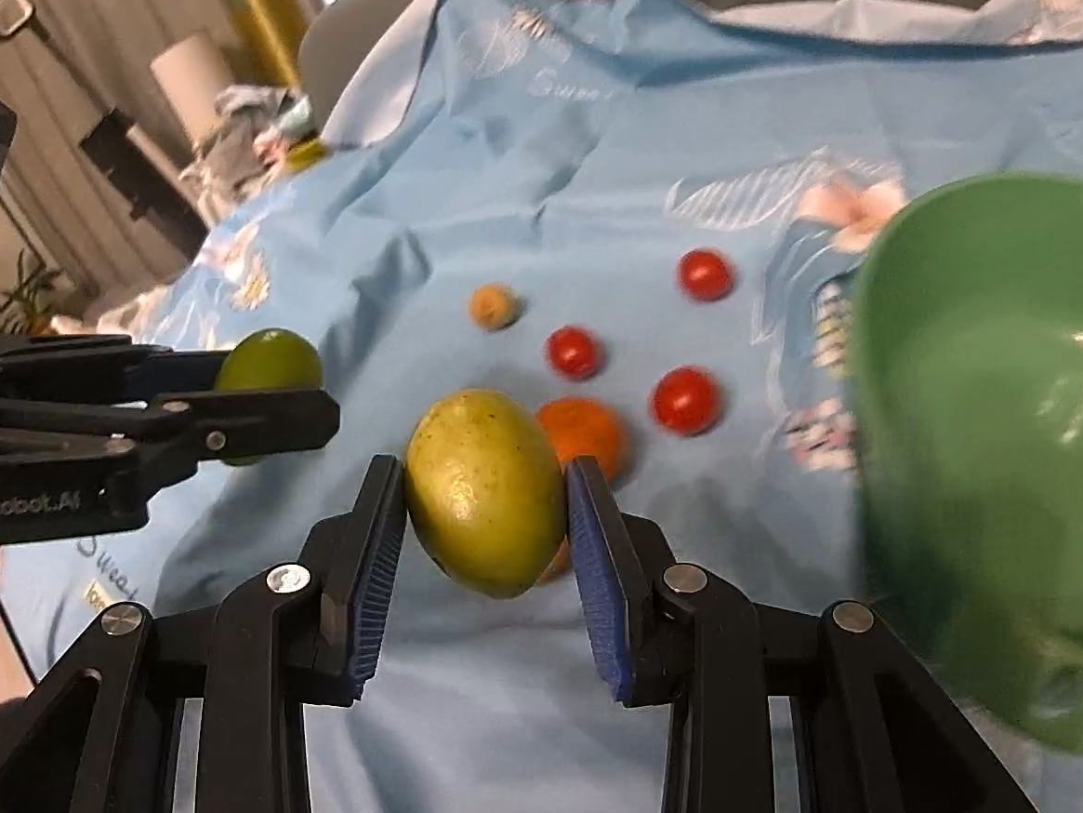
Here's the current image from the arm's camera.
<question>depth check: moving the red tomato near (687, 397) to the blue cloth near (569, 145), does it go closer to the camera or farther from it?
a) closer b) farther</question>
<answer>b</answer>
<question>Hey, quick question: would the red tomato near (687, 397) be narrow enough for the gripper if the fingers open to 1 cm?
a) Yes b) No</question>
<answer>b</answer>
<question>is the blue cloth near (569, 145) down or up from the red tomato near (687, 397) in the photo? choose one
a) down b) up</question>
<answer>b</answer>
